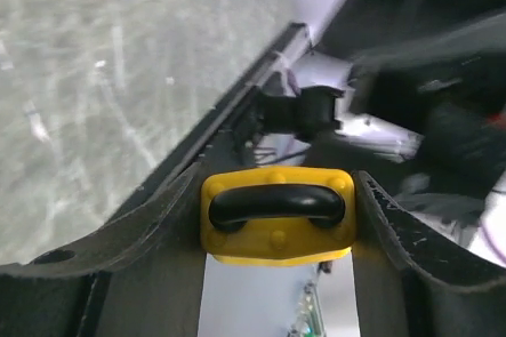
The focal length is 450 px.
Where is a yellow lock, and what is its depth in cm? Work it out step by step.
Pixel: (278, 216)
Opposite edges: (278, 166), (278, 265)
Span in pixels = 265 - 166 = 99 px
Physical span ≈ 2.9 cm
Distance = focal length × physical span / span in pixels = 450 × 2.9 / 99 = 13.2 cm
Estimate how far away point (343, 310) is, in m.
1.21
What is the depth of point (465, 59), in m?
0.22
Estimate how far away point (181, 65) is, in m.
0.53
